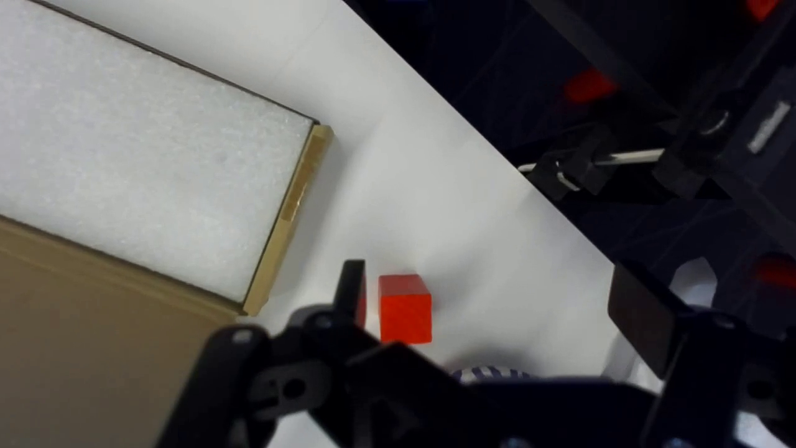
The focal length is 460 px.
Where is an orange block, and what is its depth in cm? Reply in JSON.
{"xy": [405, 296], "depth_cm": 26.5}
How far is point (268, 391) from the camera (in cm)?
10.8
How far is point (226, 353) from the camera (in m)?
0.10
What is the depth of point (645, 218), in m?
1.16
